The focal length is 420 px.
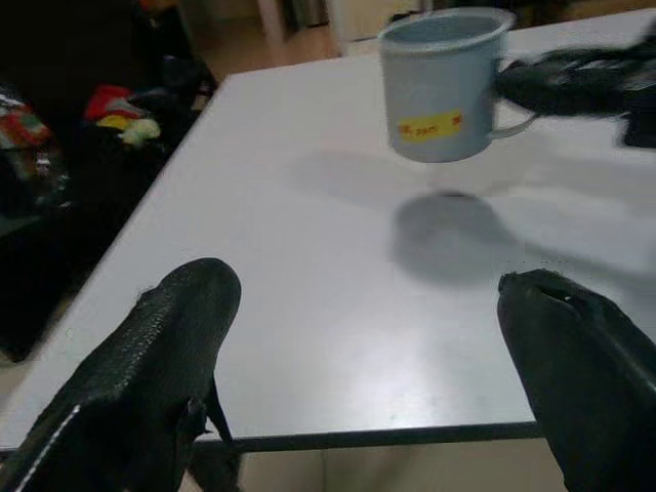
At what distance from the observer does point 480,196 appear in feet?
1.13

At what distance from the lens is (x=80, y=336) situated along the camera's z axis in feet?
0.95

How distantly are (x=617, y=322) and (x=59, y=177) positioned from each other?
1212mm

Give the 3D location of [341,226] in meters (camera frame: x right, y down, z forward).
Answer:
(0.008, -0.017, 0.342)

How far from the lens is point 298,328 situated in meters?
0.27

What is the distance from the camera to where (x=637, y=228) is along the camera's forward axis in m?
0.29

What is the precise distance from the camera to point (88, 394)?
57 mm

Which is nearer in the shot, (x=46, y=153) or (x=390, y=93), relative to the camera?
(x=390, y=93)

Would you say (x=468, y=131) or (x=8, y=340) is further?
(x=8, y=340)

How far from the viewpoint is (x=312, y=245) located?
32.8cm

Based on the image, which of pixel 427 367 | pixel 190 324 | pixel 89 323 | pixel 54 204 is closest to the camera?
pixel 190 324

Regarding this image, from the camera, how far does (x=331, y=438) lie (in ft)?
0.70

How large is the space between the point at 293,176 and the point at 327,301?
17.5 centimetres

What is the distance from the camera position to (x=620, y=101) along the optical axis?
202 millimetres

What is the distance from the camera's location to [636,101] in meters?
0.20

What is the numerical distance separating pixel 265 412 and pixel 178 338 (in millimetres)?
170

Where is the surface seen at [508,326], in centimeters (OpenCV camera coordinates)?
(4.1, 1.8, 9.6)

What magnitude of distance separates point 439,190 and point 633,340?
0.30 meters

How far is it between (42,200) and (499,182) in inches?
39.45

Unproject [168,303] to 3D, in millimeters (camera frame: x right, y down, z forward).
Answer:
(-29, 10, 75)

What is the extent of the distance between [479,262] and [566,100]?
0.11 m

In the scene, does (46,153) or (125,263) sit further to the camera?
(46,153)

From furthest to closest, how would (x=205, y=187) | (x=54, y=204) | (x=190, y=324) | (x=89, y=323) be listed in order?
1. (x=54, y=204)
2. (x=205, y=187)
3. (x=89, y=323)
4. (x=190, y=324)
